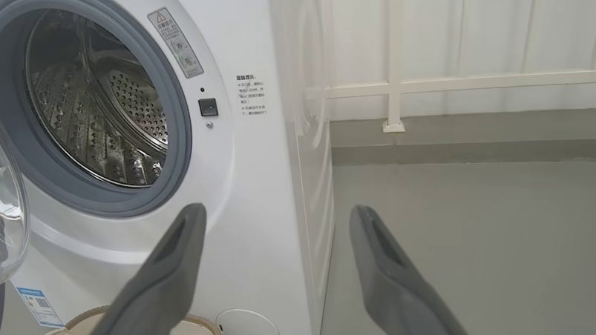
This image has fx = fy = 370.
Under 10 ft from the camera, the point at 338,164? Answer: yes
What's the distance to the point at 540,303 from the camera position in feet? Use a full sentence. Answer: Relative to the camera, the point at 540,303 sits at a depth of 2.3 ft.
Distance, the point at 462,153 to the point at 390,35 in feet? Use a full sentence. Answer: The 3D distance between the point at 462,153 and the point at 390,35 comes to 1.4 ft.
